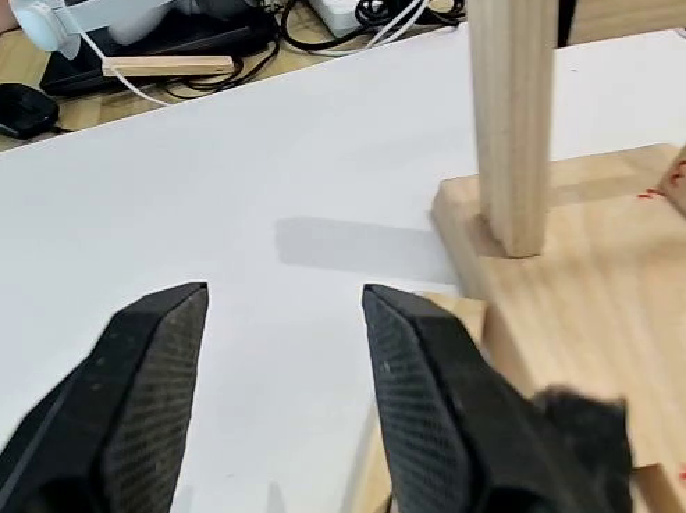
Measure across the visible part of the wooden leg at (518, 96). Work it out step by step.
Real span ~ 3.1 cm
Opposite edges: (475, 99), (551, 94)
Span in pixels = sqrt((551 - 475)**2 + (99 - 94)**2) = 76 px
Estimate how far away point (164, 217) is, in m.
0.318
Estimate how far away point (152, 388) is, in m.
0.068
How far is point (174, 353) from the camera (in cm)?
7.9
